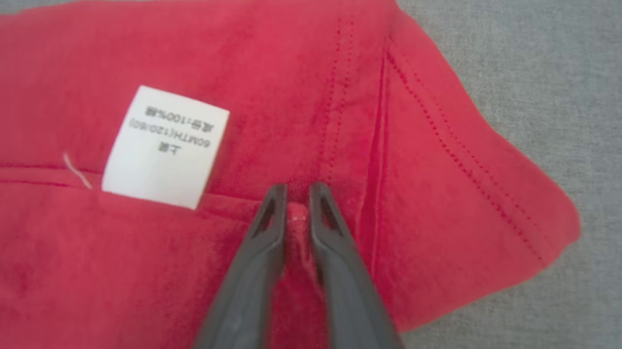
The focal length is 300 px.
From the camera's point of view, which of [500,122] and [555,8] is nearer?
[500,122]

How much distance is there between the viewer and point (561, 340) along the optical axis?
10.7 centimetres

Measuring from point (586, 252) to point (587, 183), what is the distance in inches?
1.10

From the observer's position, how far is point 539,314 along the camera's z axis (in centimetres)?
10.8

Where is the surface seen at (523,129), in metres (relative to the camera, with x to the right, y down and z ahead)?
(0.086, -0.018, 0.121)

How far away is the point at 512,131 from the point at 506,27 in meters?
0.051

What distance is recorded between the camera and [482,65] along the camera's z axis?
125mm

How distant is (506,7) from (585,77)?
0.049 m

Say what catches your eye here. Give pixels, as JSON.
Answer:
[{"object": "white care label", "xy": [165, 145]}]

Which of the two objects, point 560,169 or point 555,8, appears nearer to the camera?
point 560,169

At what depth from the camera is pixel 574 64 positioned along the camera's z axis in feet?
0.440

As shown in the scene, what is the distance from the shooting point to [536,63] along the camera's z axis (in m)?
0.130

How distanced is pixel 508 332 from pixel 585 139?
0.087 meters

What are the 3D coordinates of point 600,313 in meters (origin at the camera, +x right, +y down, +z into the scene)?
(0.107, 0.052, 0.110)

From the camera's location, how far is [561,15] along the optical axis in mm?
141

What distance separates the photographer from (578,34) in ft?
0.458

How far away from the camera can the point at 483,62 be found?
0.126 m
